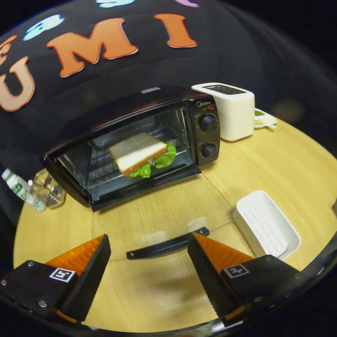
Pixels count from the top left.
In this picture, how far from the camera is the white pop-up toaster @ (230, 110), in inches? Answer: 13.6 in
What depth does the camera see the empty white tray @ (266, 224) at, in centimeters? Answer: 19.5 cm
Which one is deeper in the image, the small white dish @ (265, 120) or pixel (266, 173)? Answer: the small white dish @ (265, 120)
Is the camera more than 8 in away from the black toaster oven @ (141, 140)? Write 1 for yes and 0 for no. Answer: 1
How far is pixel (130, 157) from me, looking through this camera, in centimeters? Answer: 28.4 cm
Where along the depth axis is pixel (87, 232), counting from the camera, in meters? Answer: 0.277 m
